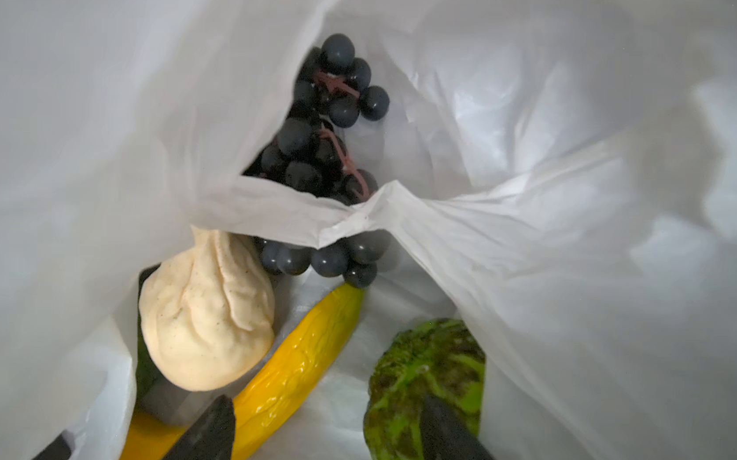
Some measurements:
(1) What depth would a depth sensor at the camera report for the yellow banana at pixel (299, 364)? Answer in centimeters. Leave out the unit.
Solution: 14.2
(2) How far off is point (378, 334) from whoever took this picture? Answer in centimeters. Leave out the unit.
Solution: 17.0
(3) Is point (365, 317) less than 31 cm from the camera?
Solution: Yes.
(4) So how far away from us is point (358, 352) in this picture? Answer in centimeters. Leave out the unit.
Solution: 16.9
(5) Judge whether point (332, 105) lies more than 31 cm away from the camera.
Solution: No.
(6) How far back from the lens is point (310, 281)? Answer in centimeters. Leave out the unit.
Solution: 17.8
